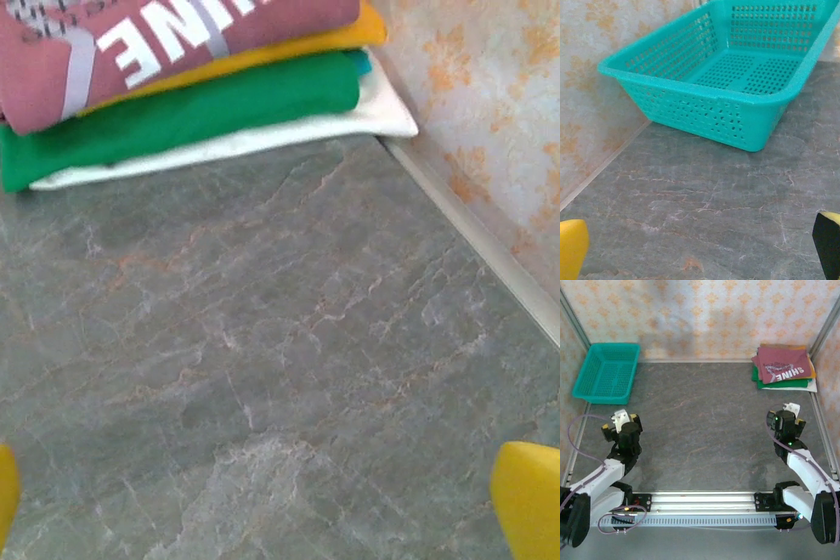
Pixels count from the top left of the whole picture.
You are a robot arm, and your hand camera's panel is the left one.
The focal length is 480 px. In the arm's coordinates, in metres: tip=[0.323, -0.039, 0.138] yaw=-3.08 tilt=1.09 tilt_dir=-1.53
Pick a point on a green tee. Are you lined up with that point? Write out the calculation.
Green tee: pixel (186, 115)
Where the gripper would land if lowered straight down: (244, 554)
Offset right in the picture ≈ -0.041 m
Offset up in the picture ≈ 0.253 m
Picture right, in the arm's axes = (cos(yaw), sin(yaw)) = (cos(-3.08), sin(-3.08)) = (-0.998, -0.062)
Picture up, in the arm's axes = (-sin(yaw), cos(yaw)) = (0.062, -0.998)
Move = offset right × picture right + offset up × picture up = -0.041 × (-0.998, -0.062) + 0.253 × (0.062, -0.998) = (0.057, -0.250) m
Goal = tip + move = (0.323, -0.039) + (0.057, -0.250) = (0.380, -0.289) m
Distance to move = √(0.057² + (-0.250)²) = 0.256 m
Lined up (within 0.02 m)? 0.256 ≥ 0.02, so no
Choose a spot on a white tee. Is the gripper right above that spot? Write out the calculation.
White tee: pixel (261, 133)
Where the gripper would land if lowered straight down: (244, 554)
Offset right in the picture ≈ 0.010 m
Offset up in the picture ≈ 0.262 m
Picture right, in the arm's axes = (cos(yaw), sin(yaw)) = (cos(-3.08), sin(-3.08)) = (-0.998, -0.062)
Picture up, in the arm's axes = (-sin(yaw), cos(yaw)) = (0.062, -0.998)
Move = offset right × picture right + offset up × picture up = 0.010 × (-0.998, -0.062) + 0.262 × (0.062, -0.998) = (0.006, -0.262) m
Goal = tip + move = (0.323, -0.039) + (0.006, -0.262) = (0.329, -0.301) m
Distance to move = √(0.006² + (-0.262)²) = 0.262 m
Lined up (within 0.02 m)? 0.262 ≥ 0.02, so no
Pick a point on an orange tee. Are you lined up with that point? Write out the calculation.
Orange tee: pixel (261, 51)
Where the gripper would land if lowered straight down: (244, 554)
Offset right in the picture ≈ 0.009 m
Offset up in the picture ≈ 0.293 m
Picture right, in the arm's axes = (cos(yaw), sin(yaw)) = (cos(-3.08), sin(-3.08)) = (-0.998, -0.062)
Picture up, in the arm's axes = (-sin(yaw), cos(yaw)) = (0.062, -0.998)
Move = offset right × picture right + offset up × picture up = 0.009 × (-0.998, -0.062) + 0.293 × (0.062, -0.998) = (0.009, -0.293) m
Goal = tip + move = (0.323, -0.039) + (0.009, -0.293) = (0.332, -0.332) m
Distance to move = √(0.009² + (-0.293)²) = 0.293 m
Lined up (within 0.02 m)? 0.293 ≥ 0.02, so no
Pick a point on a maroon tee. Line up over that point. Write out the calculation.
Maroon tee: pixel (139, 43)
Where the gripper would land if lowered straight down: (244, 554)
Offset right in the picture ≈ -0.063 m
Offset up in the picture ≈ 0.245 m
Picture right, in the arm's axes = (cos(yaw), sin(yaw)) = (cos(-3.08), sin(-3.08)) = (-0.998, -0.062)
Picture up, in the arm's axes = (-sin(yaw), cos(yaw)) = (0.062, -0.998)
Move = offset right × picture right + offset up × picture up = -0.063 × (-0.998, -0.062) + 0.245 × (0.062, -0.998) = (0.078, -0.241) m
Goal = tip + move = (0.323, -0.039) + (0.078, -0.241) = (0.401, -0.280) m
Distance to move = √(0.078² + (-0.241)²) = 0.253 m
Lined up before moving (within 0.02 m)? 0.253 ≥ 0.02, so no
